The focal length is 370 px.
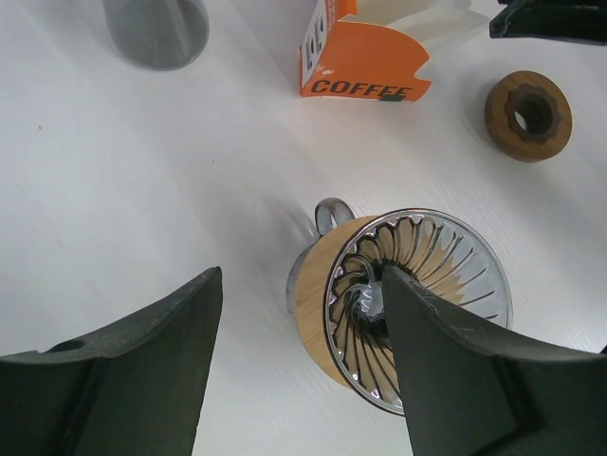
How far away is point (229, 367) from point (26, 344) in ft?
0.543

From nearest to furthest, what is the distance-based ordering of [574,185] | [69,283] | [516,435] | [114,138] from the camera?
1. [516,435]
2. [69,283]
3. [114,138]
4. [574,185]

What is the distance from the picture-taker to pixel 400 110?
1.278 ft

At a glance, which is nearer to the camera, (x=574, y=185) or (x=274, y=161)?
(x=274, y=161)

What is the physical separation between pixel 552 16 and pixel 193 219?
1.032 feet

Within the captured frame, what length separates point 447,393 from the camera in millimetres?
84

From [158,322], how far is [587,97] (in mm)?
543

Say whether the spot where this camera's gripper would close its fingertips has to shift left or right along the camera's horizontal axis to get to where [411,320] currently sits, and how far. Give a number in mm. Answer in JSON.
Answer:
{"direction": "right", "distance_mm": 33}

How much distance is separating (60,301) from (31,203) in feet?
0.284

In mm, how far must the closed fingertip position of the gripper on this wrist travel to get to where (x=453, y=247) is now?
112

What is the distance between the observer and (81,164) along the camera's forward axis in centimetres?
32.2

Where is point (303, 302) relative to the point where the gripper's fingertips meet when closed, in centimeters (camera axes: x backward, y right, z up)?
(-9.1, 0.0, -2.9)

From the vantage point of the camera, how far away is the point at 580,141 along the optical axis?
0.431 metres

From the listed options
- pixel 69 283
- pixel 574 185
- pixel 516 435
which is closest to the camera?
pixel 516 435

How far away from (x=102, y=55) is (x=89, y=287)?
0.210m

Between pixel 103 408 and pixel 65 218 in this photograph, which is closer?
pixel 103 408

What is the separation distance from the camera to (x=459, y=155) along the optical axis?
39.7cm

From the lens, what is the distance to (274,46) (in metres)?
0.371

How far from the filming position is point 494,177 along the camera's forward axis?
0.402 metres

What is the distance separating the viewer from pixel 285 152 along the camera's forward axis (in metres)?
0.360

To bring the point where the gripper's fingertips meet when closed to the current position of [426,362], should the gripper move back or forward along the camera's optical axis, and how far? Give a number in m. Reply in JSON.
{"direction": "back", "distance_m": 0.052}

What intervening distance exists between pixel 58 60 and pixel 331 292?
32.9 centimetres

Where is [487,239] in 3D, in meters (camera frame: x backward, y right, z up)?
(-0.392, 0.192, -0.009)

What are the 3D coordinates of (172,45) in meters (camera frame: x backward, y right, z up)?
(-0.330, -0.121, 0.166)

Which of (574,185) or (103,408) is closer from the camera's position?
(103,408)

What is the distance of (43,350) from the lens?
300mm

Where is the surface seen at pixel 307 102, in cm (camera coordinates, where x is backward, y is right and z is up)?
(-37.0, 0.1, 12.9)
